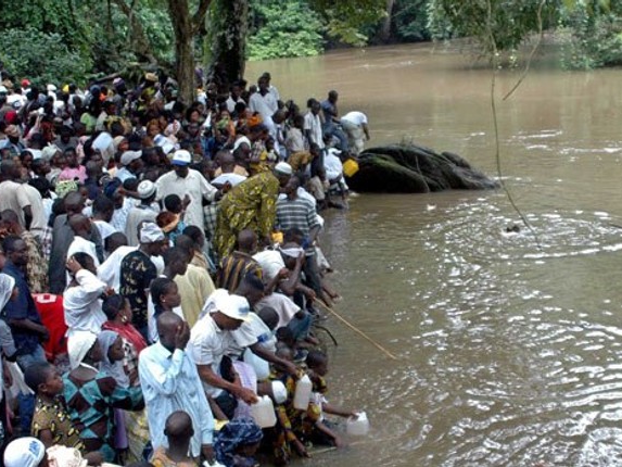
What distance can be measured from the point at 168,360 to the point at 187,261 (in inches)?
61.8

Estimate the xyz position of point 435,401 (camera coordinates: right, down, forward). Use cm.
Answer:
(99, 133, 786)

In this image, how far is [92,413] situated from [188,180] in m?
4.13

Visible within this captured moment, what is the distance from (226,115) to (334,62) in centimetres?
2999

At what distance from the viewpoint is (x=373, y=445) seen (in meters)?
7.01

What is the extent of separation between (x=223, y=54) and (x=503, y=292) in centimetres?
1029

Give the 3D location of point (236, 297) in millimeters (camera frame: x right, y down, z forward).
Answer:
(-439, 372, 5766)

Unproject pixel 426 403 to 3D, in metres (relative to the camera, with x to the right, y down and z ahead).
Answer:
(0.91, 1.34, 7.82)

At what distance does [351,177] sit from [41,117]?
18.6ft

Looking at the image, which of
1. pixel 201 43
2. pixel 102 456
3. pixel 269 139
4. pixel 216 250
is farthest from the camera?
pixel 201 43

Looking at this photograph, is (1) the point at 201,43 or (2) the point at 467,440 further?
(1) the point at 201,43

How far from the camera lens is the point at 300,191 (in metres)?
9.59

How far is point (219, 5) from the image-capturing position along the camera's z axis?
752 inches

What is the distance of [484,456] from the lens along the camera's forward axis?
22.7ft

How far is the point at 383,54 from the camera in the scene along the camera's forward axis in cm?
4522

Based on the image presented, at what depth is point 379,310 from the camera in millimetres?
10053

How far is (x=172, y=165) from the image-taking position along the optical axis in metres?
9.55

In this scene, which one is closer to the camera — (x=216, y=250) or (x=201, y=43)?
(x=216, y=250)

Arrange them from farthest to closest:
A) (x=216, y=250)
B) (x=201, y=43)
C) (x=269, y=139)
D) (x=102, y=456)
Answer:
1. (x=201, y=43)
2. (x=269, y=139)
3. (x=216, y=250)
4. (x=102, y=456)

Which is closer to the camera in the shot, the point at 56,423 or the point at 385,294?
the point at 56,423

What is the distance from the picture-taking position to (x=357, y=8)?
1990 cm

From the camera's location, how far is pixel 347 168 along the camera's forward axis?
1514 centimetres

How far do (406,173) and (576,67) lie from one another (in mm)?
19730
